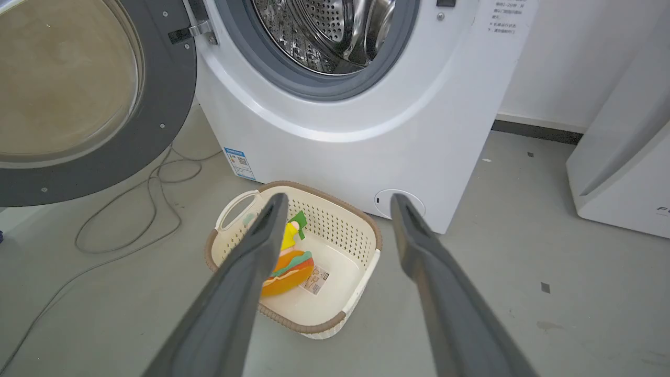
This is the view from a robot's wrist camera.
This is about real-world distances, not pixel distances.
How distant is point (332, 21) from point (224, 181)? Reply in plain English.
About 575 millimeters apart.

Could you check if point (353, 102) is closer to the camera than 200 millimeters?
No.

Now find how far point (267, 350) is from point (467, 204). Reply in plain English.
Close to 579 millimeters.

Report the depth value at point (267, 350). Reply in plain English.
About 480 millimeters.

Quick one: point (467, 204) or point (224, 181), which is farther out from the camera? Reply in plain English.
Point (224, 181) is farther.

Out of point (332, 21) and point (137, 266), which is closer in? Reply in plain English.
Going with point (137, 266).

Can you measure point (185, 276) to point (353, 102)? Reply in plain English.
It's about 547 millimeters.

